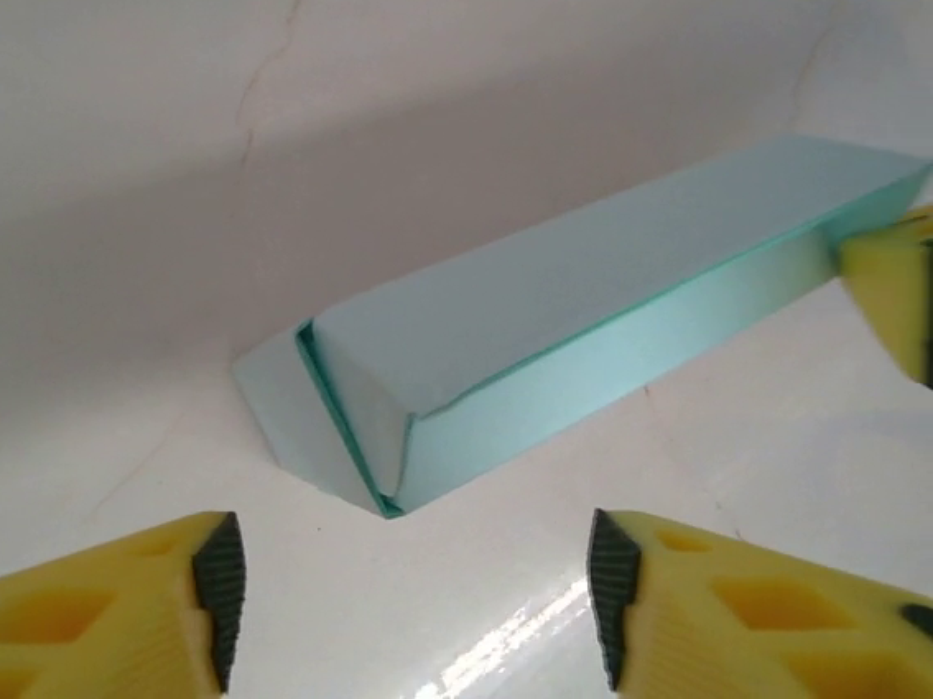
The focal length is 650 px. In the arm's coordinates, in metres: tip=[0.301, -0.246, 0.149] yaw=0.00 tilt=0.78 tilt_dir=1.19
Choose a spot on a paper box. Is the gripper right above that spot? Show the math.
Paper box: at (588, 305)
Where the gripper would land: (282, 507)
Gap right in the picture: about 0.046 m
Gap up in the picture: about 0.044 m
Picture right, in the arm's axes = (cos(yaw), sin(yaw)) = (cos(0.00), sin(0.00)) = (1.000, 0.000)
Picture up, in the arm's axes = (-sin(yaw), cos(yaw)) = (0.000, 1.000)
Move = gap right * picture right + gap up * picture up = 0.046 * (1.000, 0.000) + 0.044 * (0.000, 1.000) = (0.046, 0.044) m
Goal = tip + move = (0.301, -0.246) + (0.046, 0.044) = (0.347, -0.202) m
Length of the move = sqrt(0.046^2 + 0.044^2) = 0.064 m
Lined up (within 0.02 m)? 0.064 >= 0.02, so no
